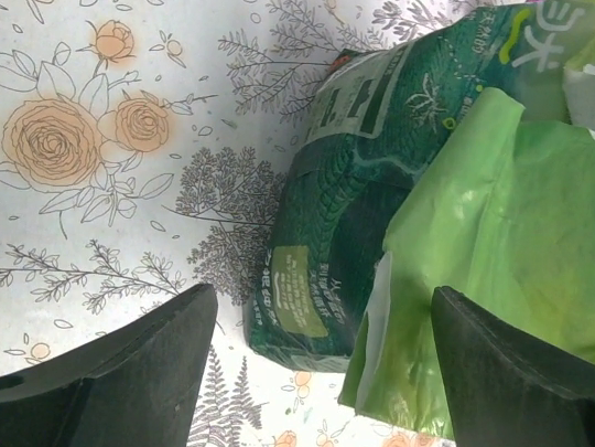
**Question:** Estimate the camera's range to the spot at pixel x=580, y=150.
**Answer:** Approximately 177 mm.

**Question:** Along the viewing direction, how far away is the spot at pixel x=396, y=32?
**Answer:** Approximately 347 mm.

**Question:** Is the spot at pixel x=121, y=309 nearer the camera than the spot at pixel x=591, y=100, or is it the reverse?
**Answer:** The spot at pixel x=591, y=100.

